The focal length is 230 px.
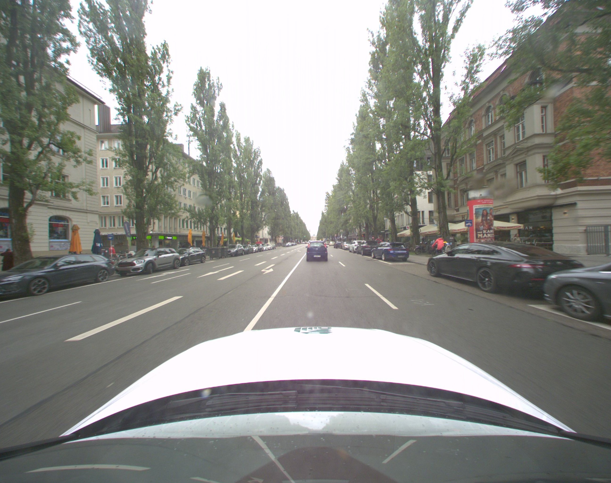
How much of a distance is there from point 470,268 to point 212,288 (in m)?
8.47

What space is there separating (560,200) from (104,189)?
5123 cm

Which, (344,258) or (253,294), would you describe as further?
(344,258)

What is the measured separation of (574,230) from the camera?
50.3 feet

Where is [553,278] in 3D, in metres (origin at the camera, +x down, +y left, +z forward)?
(0.81, -5.24, 4.91)

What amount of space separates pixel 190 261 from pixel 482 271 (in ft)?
63.0

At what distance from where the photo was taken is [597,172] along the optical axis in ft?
49.6

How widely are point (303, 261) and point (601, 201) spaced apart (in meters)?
20.4

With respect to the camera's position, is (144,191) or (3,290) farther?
(144,191)

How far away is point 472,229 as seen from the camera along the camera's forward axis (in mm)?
14847

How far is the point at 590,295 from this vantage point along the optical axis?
13.5 feet

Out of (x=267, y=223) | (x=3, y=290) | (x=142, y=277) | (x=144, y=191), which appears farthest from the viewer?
(x=267, y=223)

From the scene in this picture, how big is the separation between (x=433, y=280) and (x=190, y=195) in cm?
4566

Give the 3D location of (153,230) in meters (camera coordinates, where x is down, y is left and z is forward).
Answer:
(-1.39, 22.76, 33.38)

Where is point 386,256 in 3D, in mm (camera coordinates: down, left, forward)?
(1169, -5480, 16454)

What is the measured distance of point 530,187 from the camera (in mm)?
16993

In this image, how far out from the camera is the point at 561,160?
23.1 ft

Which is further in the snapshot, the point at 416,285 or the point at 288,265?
the point at 288,265

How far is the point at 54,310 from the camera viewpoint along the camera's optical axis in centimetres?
592

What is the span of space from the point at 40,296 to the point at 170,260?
7.56 meters

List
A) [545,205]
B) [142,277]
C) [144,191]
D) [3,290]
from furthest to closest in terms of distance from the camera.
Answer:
1. [144,191]
2. [545,205]
3. [142,277]
4. [3,290]

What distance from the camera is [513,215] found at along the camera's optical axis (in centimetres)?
2010

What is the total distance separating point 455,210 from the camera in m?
28.3
